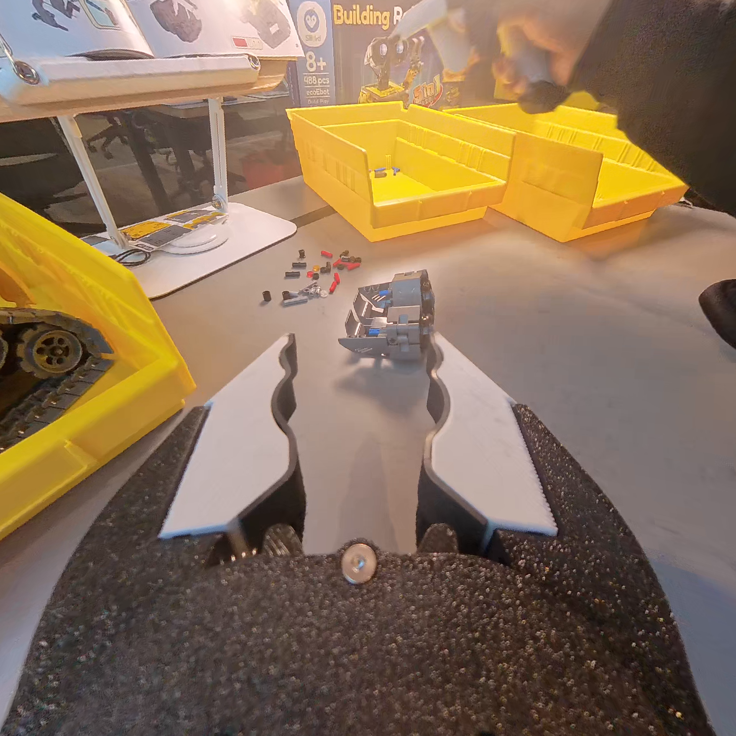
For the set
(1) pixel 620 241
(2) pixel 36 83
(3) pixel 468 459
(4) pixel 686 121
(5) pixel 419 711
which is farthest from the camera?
(1) pixel 620 241

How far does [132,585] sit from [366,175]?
1.226 feet

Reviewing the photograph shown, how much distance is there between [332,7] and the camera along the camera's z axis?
0.443 m

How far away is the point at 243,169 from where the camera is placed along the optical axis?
217.2 centimetres

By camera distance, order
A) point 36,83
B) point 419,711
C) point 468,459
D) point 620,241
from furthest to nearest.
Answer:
point 620,241, point 36,83, point 468,459, point 419,711

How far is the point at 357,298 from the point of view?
0.889 ft

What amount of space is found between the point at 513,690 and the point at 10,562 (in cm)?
24.0

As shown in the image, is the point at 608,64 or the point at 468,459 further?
the point at 608,64

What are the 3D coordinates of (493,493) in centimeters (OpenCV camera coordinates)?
(2.8, 2.8, 6.8)

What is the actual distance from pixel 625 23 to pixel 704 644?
39.3 cm

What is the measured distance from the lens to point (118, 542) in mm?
58

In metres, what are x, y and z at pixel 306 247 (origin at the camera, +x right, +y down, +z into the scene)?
(-0.078, -0.152, 0.391)

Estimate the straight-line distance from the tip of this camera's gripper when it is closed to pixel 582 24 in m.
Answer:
0.321

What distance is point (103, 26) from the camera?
224 mm

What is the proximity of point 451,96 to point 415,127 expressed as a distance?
137mm

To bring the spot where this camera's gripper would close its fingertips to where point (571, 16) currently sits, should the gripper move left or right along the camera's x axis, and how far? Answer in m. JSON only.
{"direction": "right", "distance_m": 0.160}

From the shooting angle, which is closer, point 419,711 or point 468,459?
point 419,711

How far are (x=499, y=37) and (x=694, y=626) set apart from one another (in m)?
0.440

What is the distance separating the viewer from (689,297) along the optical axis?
32.3 centimetres

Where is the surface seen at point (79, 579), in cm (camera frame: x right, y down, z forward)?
(-5.0, 3.6, 5.3)

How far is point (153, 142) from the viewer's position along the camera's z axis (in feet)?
5.291

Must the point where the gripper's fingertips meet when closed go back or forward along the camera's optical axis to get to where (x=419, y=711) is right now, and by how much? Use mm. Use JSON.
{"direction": "back", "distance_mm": 115}

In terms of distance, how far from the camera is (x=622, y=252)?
1.274 feet

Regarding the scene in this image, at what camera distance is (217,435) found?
82 mm

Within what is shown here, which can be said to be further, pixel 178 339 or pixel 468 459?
pixel 178 339

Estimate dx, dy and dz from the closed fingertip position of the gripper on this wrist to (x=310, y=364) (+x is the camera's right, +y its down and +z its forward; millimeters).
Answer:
(-47, 12, 102)

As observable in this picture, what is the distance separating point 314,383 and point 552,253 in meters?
0.344
